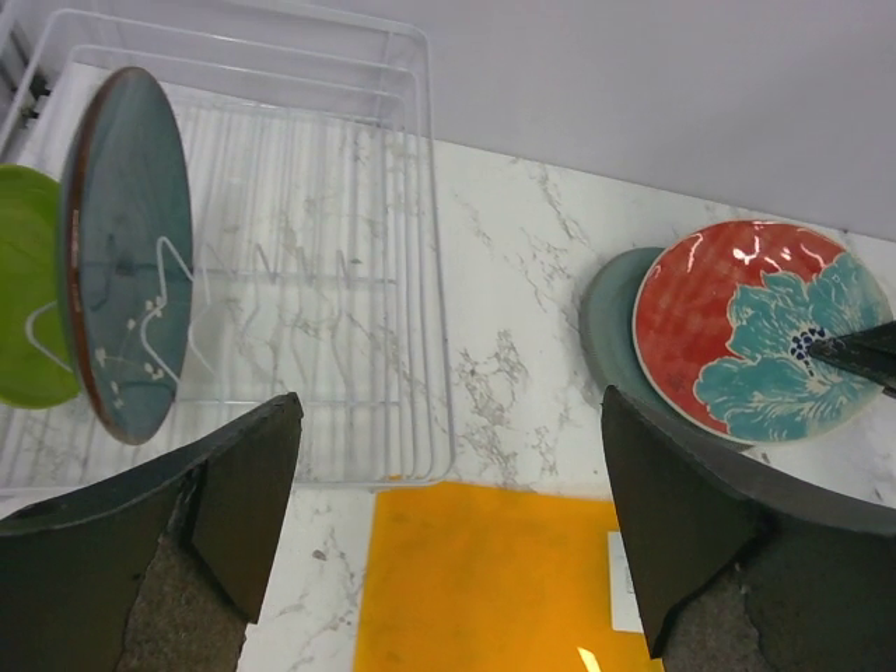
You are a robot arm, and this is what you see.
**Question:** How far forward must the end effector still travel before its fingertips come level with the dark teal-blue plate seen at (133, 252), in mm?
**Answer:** 157 millimeters

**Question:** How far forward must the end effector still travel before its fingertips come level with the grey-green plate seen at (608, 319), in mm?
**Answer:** 268 millimeters

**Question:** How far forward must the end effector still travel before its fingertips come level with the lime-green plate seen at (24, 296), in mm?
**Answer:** 153 millimeters

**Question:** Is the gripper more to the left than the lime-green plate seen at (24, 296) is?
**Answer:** nope

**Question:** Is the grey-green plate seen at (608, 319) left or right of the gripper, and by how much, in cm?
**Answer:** right by 14.8 centimeters

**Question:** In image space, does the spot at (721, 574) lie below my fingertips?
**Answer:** yep

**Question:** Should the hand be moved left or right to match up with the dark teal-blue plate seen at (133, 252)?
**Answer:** left

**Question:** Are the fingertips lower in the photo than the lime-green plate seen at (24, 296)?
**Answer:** yep

